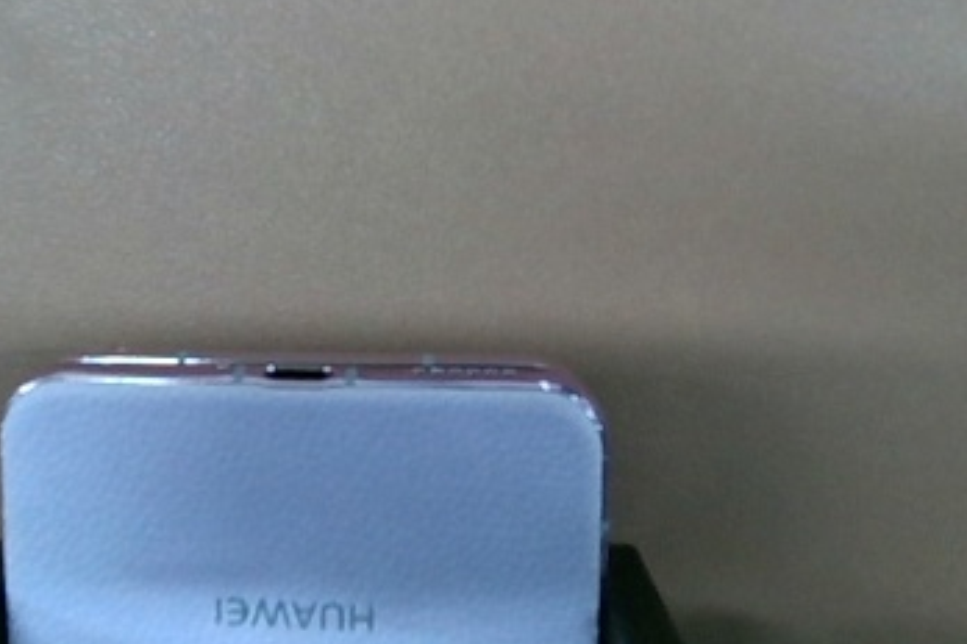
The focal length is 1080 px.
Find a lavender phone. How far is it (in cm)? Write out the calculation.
Pixel: (307, 578)
Endpoints: (9, 592), (598, 592)
Size in pixels = 598 - 9 = 589 px
Actual size ≈ 7.2 cm
Distance from the camera = focal length · actual size / size in pixels = 1080 · 7.2 / 589 = 13.2 cm
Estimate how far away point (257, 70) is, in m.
0.155
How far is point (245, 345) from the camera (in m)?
0.155
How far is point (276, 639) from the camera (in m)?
0.131
